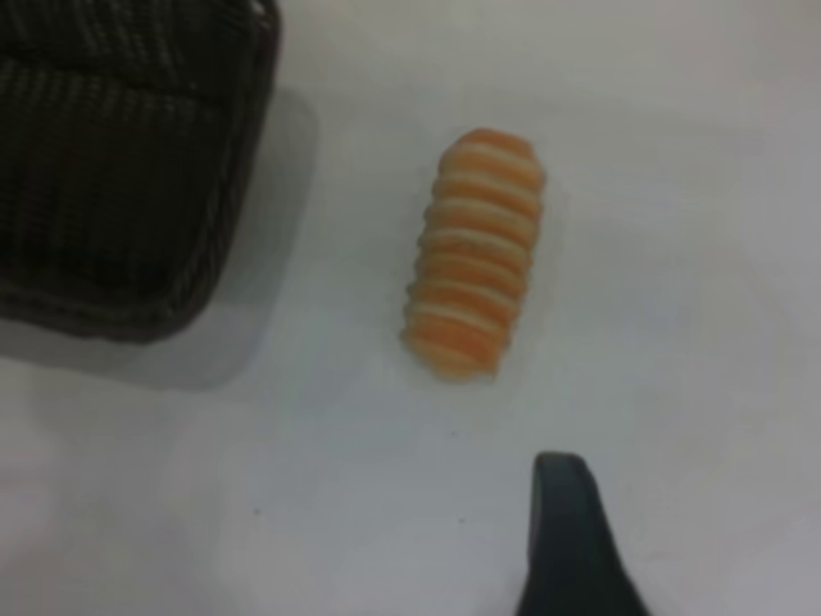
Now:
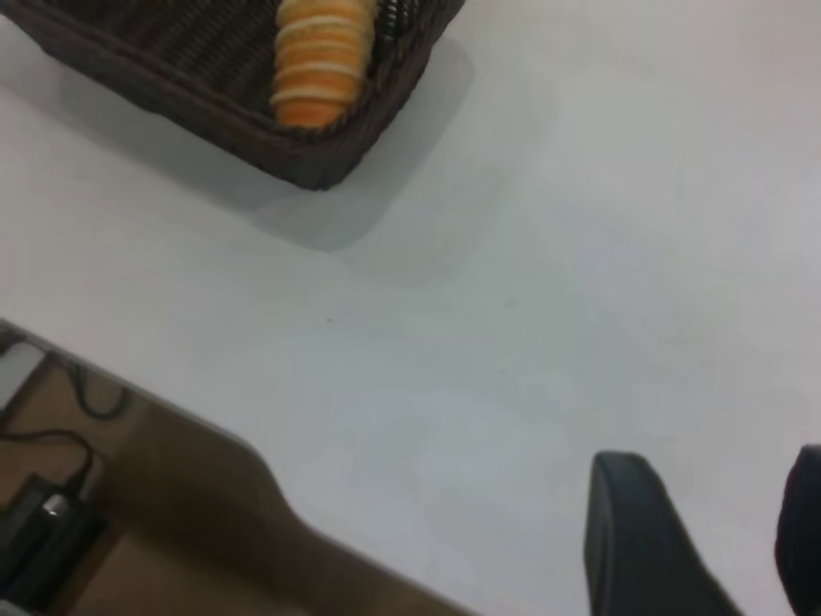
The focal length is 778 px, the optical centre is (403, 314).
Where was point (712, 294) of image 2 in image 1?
[664, 363]
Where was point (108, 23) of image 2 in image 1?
out of view
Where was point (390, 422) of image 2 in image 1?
out of view
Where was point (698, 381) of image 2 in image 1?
[671, 473]
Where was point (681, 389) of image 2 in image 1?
[655, 487]
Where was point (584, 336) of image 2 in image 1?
[537, 452]
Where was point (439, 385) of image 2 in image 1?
[393, 555]
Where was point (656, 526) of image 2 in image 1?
on the gripper
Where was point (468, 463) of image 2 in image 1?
out of view
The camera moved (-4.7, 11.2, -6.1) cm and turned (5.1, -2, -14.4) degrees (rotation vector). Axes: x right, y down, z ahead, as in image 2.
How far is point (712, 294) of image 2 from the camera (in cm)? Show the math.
Match in image 1: (664, 363)
Lens distortion: small
Without the rotation = (664, 363) rotated by (-5.1, 2, 14.4) degrees = (668, 502)
Shift in y = 502 − 294 = 208 px
Pixels from centre = 502 − 314 = 188 px
Depth = (focal length × move down − pixels from centre × move ahead) ÷ shift = (778 × 11.2 − 188 × (-6.1)) ÷ 208 = (8713.6 − (-1146.8)) ÷ 208 = 9860.4 ÷ 208 = 47.4 cm
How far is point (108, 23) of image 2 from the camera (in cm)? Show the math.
Match in image 1: out of view, so can't triangulate
Depth by eye ≈ 54.3 cm
